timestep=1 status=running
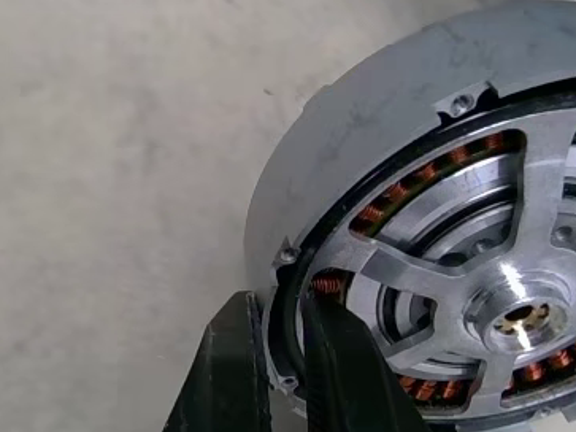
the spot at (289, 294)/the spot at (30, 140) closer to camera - The spot at (289, 294)
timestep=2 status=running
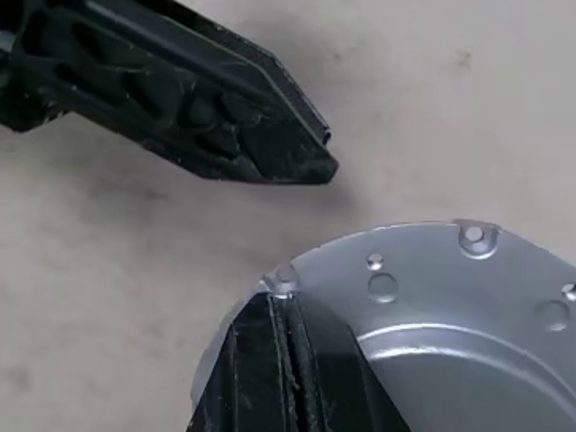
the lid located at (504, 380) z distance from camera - 10 cm
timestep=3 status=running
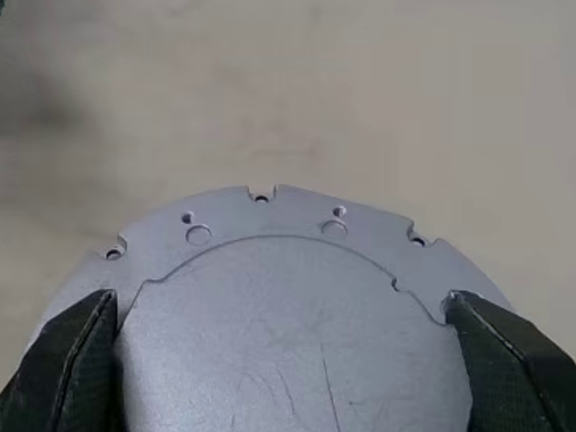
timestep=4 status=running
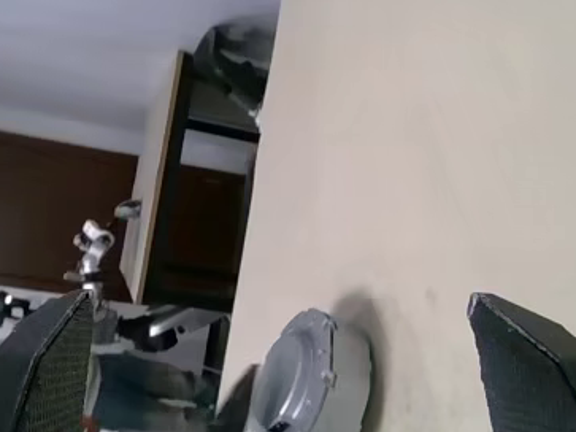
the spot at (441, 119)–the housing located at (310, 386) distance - 15 cm
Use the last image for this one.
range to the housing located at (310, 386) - 33 cm
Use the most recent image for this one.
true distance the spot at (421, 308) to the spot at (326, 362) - 6 cm
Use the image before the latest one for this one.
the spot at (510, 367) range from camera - 9 cm
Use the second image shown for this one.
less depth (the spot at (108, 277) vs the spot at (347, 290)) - The spot at (347, 290)
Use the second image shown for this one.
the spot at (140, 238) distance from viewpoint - 19 cm
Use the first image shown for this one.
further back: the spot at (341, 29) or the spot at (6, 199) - The spot at (341, 29)
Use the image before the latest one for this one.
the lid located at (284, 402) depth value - 9 cm
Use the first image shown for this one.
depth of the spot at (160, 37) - 16 cm
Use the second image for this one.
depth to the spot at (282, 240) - 20 cm
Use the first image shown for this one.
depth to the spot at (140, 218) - 15 cm
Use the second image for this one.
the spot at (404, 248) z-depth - 10 cm
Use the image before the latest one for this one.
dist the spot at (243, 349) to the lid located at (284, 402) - 1 cm
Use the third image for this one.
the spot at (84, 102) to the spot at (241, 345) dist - 10 cm
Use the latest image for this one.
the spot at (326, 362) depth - 33 cm
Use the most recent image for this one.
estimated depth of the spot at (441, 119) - 33 cm
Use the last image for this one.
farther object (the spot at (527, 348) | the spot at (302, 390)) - The spot at (302, 390)
